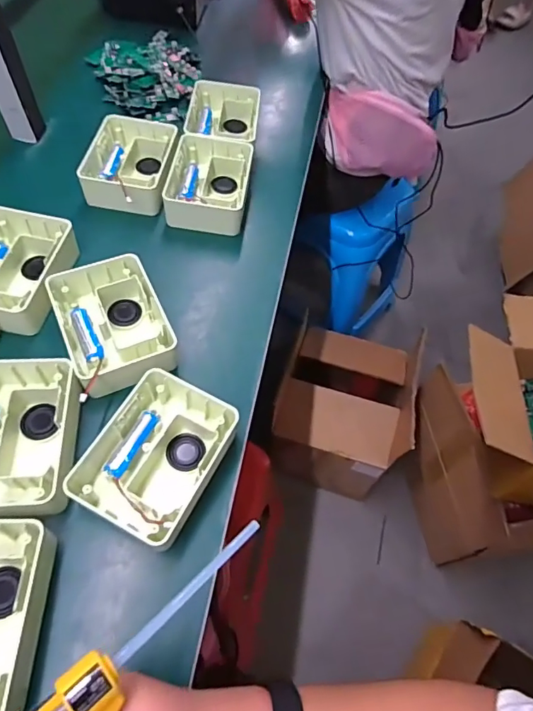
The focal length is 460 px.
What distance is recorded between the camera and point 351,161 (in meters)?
0.88

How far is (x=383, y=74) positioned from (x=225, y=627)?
35.40 inches

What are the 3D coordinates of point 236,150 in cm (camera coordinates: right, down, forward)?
(-4.4, -30.2, 67.7)

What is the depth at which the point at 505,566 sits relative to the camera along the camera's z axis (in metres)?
1.07

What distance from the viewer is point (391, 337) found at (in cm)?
146.4

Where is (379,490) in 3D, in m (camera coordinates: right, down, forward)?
(0.290, 0.347, 1.199)

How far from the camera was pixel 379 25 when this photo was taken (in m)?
0.73

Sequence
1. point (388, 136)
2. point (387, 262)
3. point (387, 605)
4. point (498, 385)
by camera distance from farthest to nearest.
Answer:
point (387, 262)
point (387, 605)
point (388, 136)
point (498, 385)

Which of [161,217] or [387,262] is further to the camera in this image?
[387,262]

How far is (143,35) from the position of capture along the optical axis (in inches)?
34.47

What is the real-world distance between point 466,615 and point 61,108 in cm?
131.8

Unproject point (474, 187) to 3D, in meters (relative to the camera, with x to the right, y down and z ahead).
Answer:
(0.929, -0.752, 2.057)

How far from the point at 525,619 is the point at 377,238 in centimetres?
91.2

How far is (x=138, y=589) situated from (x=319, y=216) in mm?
848

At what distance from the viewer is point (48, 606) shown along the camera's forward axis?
39.5cm

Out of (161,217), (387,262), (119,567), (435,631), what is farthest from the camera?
(387,262)

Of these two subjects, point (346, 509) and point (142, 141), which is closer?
point (142, 141)

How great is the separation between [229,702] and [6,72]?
745 millimetres

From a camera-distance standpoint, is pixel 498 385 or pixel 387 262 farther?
pixel 387 262

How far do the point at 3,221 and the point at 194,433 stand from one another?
0.36 metres

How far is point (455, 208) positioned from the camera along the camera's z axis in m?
2.09

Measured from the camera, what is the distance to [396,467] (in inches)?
47.82

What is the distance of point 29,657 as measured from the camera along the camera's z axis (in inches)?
13.80
